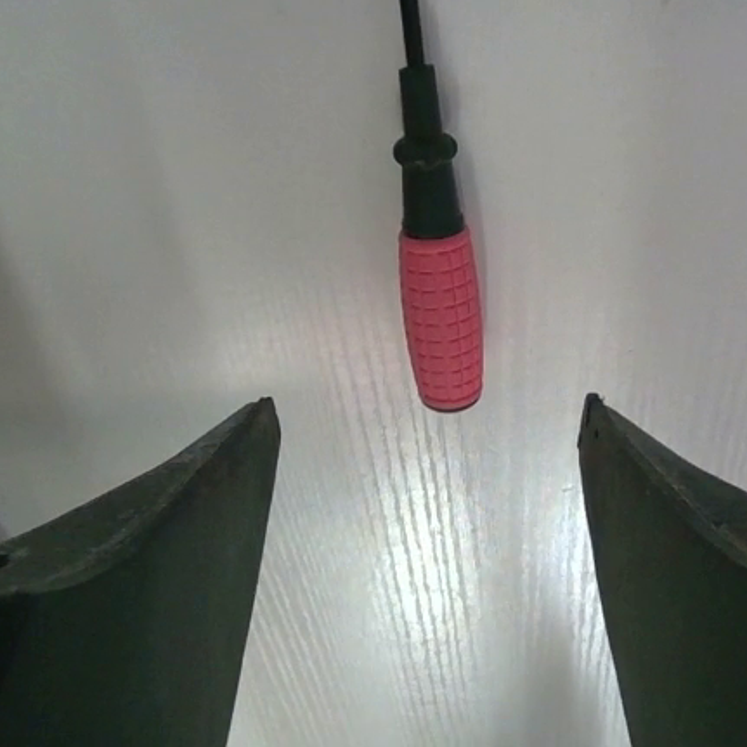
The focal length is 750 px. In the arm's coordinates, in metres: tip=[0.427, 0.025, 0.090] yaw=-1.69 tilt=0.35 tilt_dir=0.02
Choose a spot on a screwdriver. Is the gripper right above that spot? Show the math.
Screwdriver: pixel (437, 288)
Spot straight below the gripper: (440, 283)
Offset right in the picture ≈ 0.000 m
Offset up in the picture ≈ -0.002 m
Picture right, in the arm's axes = (cos(yaw), sin(yaw)) = (cos(-1.69), sin(-1.69)) = (-0.119, -0.993)
Picture up, in the arm's axes = (-sin(yaw), cos(yaw)) = (0.993, -0.119)
Move = offset right × picture right + offset up × picture up = 0.000 × (-0.119, -0.993) + (-0.002) × (0.993, -0.119) = (-0.002, 0.000) m
Goal = tip + move = (0.427, 0.025) + (-0.002, 0.000) = (0.425, 0.025) m
Length of the move = √((-0.002)² + 0.000²) = 0.002 m
Lined up (within 0.02 m)? 0.002 < 0.02, so yes
